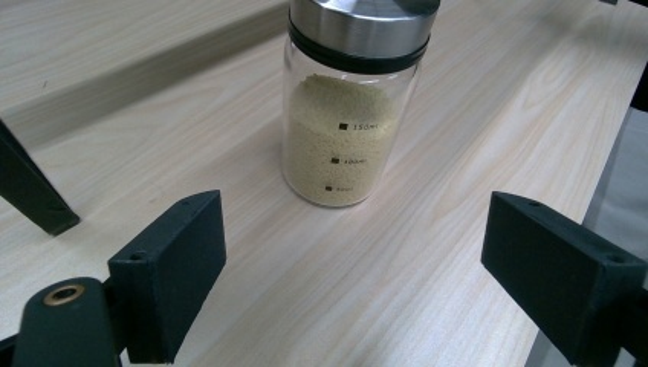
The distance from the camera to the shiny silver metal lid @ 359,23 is 15 centimetres.
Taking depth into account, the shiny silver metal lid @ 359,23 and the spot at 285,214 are 14 centimetres apart.
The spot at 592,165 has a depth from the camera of 30 centimetres.
